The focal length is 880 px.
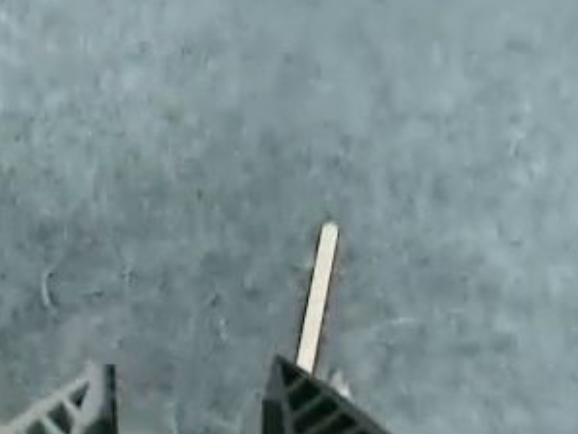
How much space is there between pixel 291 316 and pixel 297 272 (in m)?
0.014

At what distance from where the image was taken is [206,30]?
0.275 m

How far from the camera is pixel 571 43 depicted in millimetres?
304

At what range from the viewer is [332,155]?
276mm

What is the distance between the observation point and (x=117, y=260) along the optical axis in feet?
0.842

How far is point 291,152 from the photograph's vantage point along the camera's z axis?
274 millimetres

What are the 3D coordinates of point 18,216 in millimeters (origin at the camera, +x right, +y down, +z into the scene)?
(-80, -1, 254)

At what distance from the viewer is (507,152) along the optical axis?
0.289 meters

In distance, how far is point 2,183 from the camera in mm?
254

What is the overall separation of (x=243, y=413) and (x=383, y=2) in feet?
0.451

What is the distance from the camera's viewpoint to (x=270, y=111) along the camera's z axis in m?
0.274

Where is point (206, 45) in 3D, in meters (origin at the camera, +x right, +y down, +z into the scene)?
(-0.025, -0.053, 0.274)

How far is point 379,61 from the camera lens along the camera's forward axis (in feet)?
0.939

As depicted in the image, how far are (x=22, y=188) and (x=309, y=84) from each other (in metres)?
0.094

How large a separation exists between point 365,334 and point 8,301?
0.108m

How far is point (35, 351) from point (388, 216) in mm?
115

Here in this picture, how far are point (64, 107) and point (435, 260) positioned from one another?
0.122 m

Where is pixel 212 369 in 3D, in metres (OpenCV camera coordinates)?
(-0.023, 0.045, 0.258)
